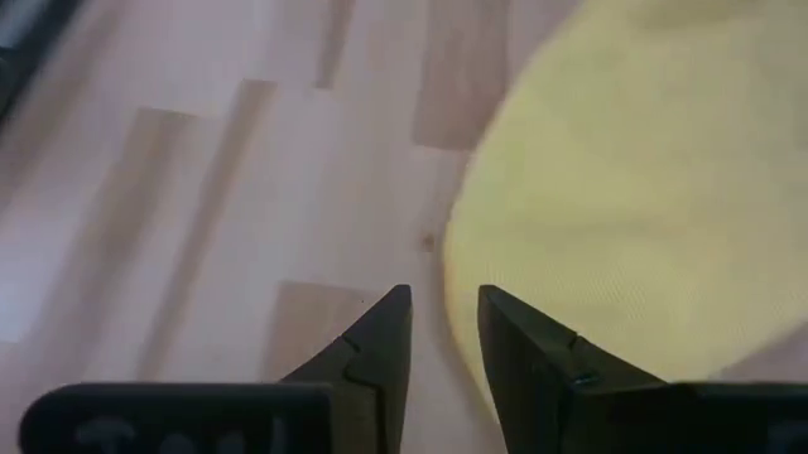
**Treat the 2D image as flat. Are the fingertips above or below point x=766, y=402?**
above

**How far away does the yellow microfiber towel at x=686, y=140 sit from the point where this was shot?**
around 19 cm

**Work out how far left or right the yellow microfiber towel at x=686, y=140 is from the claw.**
12 cm right

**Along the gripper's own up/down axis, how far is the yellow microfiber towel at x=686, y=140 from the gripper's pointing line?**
3 cm up

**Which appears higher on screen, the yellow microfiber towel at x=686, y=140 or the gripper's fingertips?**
the yellow microfiber towel at x=686, y=140

